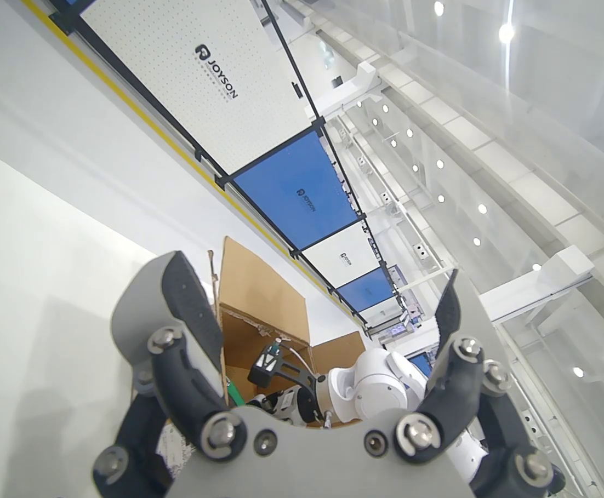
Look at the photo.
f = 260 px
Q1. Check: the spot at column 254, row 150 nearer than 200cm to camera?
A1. Nope

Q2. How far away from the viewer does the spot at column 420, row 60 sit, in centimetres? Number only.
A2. 580.6

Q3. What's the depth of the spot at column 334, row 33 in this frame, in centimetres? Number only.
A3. 749.9

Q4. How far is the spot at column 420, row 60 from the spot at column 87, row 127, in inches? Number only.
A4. 271.5

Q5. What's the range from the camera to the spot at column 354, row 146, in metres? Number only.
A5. 7.585

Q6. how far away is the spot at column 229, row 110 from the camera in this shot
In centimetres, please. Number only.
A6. 219.9

